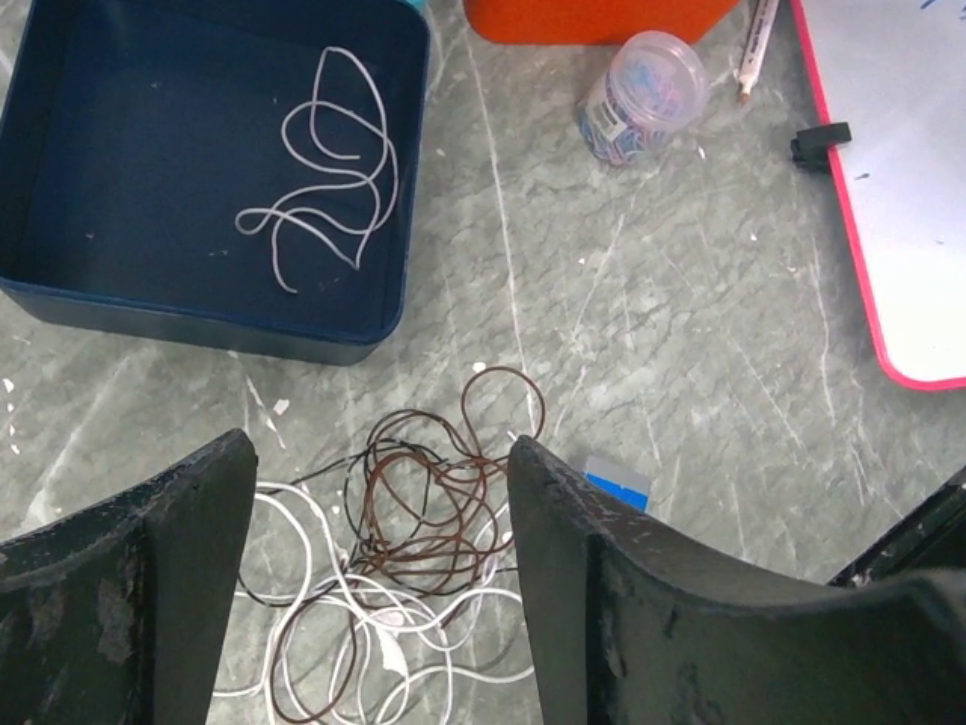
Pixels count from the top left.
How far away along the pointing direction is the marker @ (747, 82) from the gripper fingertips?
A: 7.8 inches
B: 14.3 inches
B

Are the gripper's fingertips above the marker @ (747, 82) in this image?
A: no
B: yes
A

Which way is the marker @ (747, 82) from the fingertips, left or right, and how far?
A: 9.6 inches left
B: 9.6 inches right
B

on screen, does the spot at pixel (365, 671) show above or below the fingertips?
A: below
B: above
A

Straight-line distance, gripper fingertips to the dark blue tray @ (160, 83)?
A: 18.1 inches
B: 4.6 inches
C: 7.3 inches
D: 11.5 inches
D

